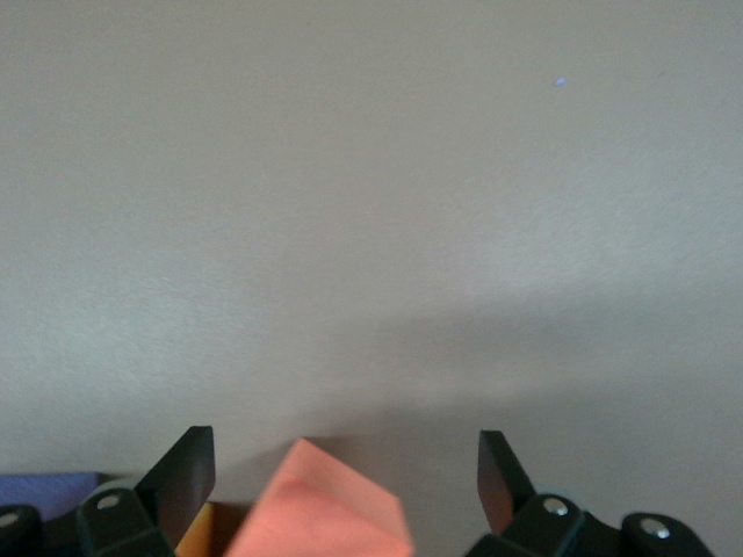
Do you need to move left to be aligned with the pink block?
Yep.

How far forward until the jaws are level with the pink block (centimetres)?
Roughly 1.8cm.

